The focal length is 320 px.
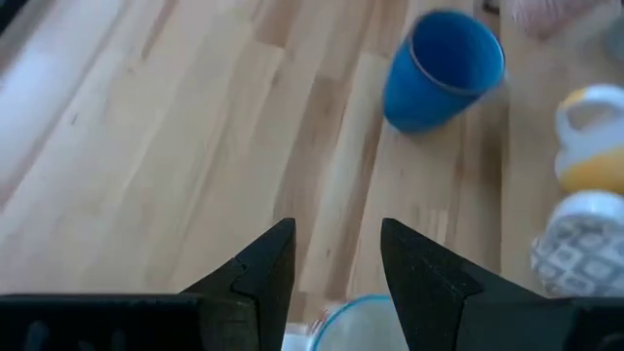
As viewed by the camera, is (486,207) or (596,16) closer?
(486,207)

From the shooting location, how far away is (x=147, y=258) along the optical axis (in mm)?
277

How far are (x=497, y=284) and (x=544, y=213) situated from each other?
295 millimetres

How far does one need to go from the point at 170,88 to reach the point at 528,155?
0.37 metres

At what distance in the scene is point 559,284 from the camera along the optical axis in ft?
0.83

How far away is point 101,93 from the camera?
0.32m

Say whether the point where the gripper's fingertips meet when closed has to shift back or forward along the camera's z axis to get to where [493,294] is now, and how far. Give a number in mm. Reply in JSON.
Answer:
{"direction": "back", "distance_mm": 51}

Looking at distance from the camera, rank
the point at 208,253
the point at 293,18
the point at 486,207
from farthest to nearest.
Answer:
the point at 293,18
the point at 486,207
the point at 208,253

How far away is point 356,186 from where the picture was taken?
325mm

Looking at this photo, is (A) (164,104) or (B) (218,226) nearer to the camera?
(B) (218,226)

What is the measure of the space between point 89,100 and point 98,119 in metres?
0.02

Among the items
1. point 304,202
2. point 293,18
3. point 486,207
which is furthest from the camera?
point 293,18

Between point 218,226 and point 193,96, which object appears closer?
point 218,226

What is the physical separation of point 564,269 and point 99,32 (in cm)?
49.2

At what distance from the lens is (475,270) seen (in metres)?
0.07

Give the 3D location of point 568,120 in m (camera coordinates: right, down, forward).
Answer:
(0.221, -0.050, 0.271)

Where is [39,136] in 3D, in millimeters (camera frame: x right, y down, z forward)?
(-259, -39, 295)

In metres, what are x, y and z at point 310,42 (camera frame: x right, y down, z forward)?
(-0.004, -0.161, 0.373)

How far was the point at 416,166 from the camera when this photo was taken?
34.2 cm

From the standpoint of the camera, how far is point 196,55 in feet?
1.14

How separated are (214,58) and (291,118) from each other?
0.358ft

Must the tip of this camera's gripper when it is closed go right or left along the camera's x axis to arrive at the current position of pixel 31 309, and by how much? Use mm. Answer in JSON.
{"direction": "left", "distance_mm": 41}

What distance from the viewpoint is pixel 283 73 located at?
1.162 feet

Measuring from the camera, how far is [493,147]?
36.3 centimetres

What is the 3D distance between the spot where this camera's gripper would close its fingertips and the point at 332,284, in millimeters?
200

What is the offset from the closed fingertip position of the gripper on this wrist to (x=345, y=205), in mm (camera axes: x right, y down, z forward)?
(21, 8, 208)

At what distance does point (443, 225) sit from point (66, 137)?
1.249 feet
